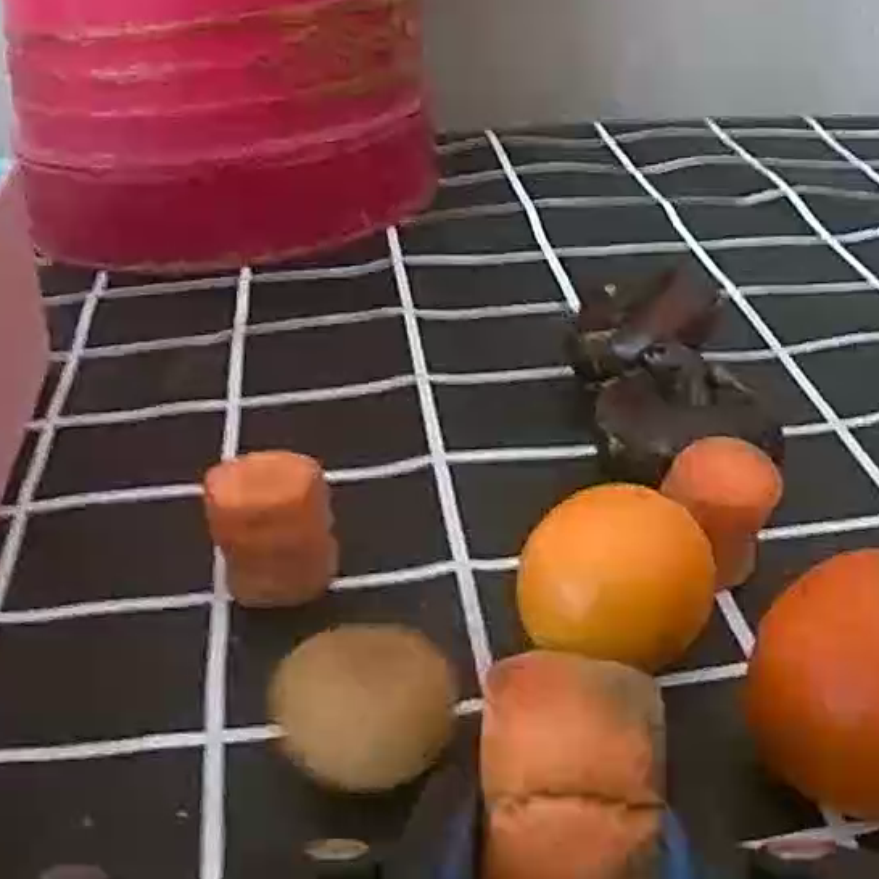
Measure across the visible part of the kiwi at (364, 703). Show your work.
Actual span ≈ 2.5 cm
Edges: (362, 623), (368, 795)
Span in the image = √((368 − 362)² + (795 − 623)²) = 172 px
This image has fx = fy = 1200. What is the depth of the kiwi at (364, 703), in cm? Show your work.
Distance = focal length × actual span / span in the image = 1200 × 2.5 / 172 = 17.4 cm
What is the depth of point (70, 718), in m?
0.186
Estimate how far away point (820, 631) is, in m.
0.164
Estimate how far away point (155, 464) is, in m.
0.255
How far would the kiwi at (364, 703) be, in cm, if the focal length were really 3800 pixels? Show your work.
Distance = focal length × actual span / span in the image = 3800 × 2.5 / 172 = 55.2 cm
